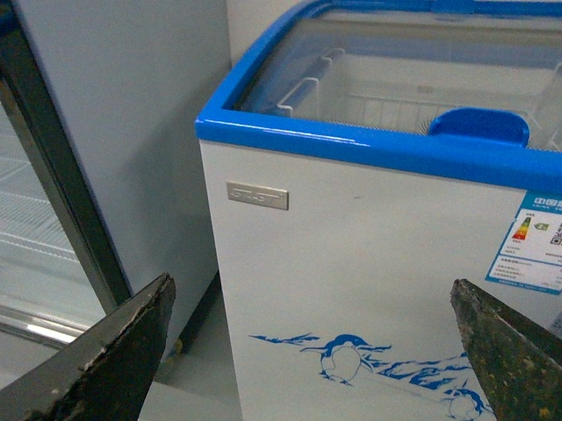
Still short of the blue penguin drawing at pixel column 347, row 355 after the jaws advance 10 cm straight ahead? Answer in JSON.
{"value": true}
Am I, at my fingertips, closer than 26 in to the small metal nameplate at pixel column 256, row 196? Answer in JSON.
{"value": true}
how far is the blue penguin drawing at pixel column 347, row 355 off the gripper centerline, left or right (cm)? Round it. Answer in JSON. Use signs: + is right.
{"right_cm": 9}
